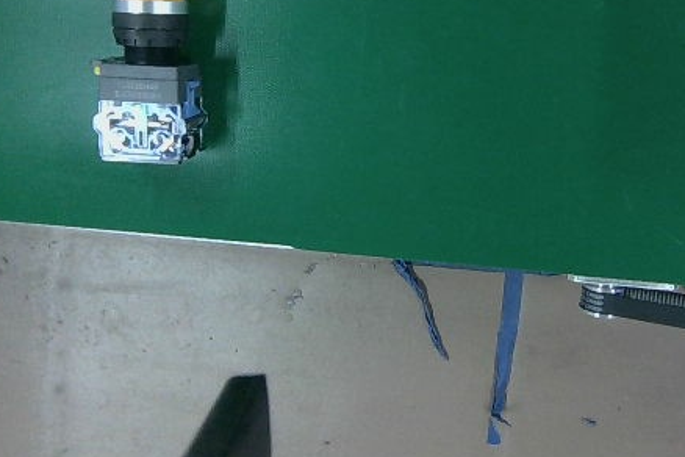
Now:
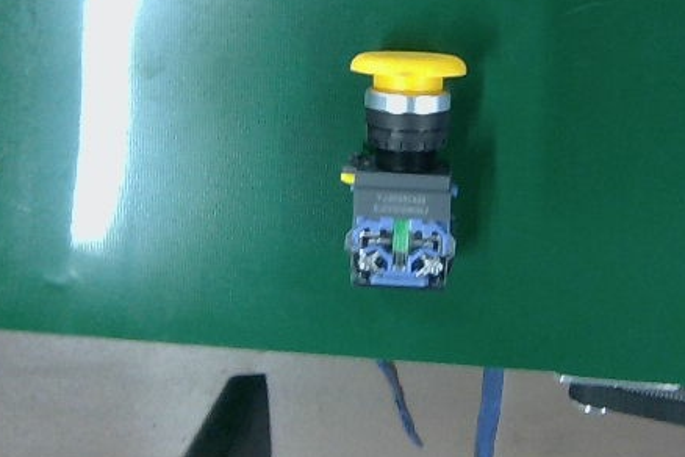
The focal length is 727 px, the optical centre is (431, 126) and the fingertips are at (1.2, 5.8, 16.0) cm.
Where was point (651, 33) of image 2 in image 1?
out of view
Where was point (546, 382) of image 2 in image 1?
[559, 301]
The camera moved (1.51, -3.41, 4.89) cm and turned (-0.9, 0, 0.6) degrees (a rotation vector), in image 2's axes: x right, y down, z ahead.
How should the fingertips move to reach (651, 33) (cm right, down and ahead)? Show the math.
Same point in image 1: out of view, so can't triangulate
Depth ≈ 26.3 cm
Right of the camera = (x - centre x) × depth / focal length = (651 - 431) × 26.3 / 727 = 8.0 cm
Down from the camera = (y - centre y) × depth / focal length = (33 - 126) × 26.3 / 727 = -3.4 cm
From the fingertips = (right, down, depth) - fingertips = (8.0, -3.4, 26.3) - (1.2, 5.8, 16.0) = (6.8, -9.2, 10.3) cm
Between the fingers? no
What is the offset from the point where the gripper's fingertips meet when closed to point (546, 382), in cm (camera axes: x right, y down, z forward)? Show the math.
Same point in image 1: (559, 301)
Lens distortion: small
With the camera's turn undone = (559, 301) rotated by (0.9, 0, -0.6) degrees = (560, 288)
Disparity in y = 288 - 382 = -94 px
Pixels from centre = 288 - 126 = 162 px
Depth = (focal length × move down - pixels from centre × move ahead) / disparity = (727 × (-3.41) - 162 × 4.89) / (-94) = (-2479.07 - 792.18) / (-94) = -3271.25 / (-94) = 34.8 cm
Right of the camera = (x - centre x) × depth / focal length = (546 - 431) × 34.8 / 727 = 5.5 cm
Down from the camera = (y - centre y) × depth / focal length = (382 - 126) × 34.8 / 727 = 12.3 cm
From the fingertips = (right, down, depth) - fingertips = (5.5, 12.3, 34.8) - (1.2, 5.8, 16.0) = (4.3, 6.5, 18.8) cm
Between the fingers? no
